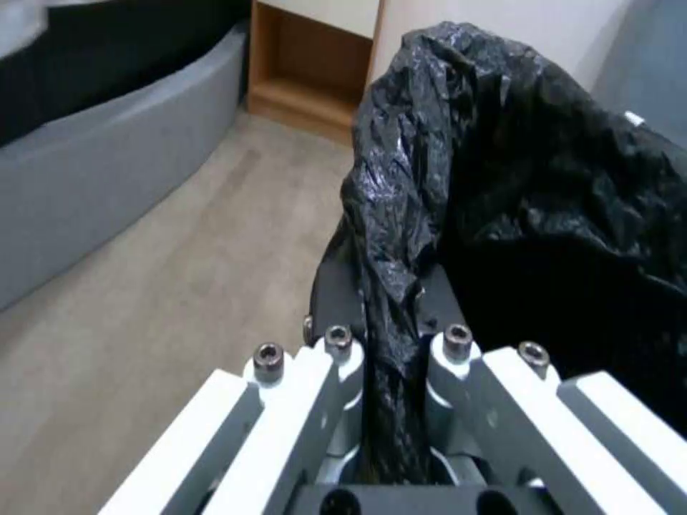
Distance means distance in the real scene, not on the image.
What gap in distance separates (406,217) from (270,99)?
1.197m

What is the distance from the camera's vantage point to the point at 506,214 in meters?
0.167

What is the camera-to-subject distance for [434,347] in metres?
0.091

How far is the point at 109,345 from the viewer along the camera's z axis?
1.781 ft

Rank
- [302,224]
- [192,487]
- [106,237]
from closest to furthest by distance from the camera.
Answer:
[192,487], [106,237], [302,224]

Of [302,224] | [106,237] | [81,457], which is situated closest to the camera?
[81,457]

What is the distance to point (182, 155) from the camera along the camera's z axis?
0.834m

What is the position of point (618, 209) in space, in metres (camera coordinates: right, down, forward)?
(0.126, -0.016, 0.161)

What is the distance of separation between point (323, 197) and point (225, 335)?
460 millimetres

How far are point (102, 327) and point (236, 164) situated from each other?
51.6cm

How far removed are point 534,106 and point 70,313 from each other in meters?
0.679

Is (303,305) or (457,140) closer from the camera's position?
(457,140)

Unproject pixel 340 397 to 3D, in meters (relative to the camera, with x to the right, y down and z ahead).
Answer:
(-0.001, 0.027, 0.090)

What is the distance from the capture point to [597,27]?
4.121 ft

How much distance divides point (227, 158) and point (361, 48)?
68.4 centimetres

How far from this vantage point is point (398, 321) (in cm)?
9.8

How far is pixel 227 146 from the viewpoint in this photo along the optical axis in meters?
1.039

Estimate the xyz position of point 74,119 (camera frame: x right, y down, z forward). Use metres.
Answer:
(-0.452, -0.172, 0.577)

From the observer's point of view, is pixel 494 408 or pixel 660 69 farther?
pixel 660 69

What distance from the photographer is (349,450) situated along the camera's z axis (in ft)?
0.319

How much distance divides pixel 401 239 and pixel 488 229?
79 millimetres

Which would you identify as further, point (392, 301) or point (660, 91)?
point (660, 91)

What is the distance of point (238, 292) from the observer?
0.676 metres
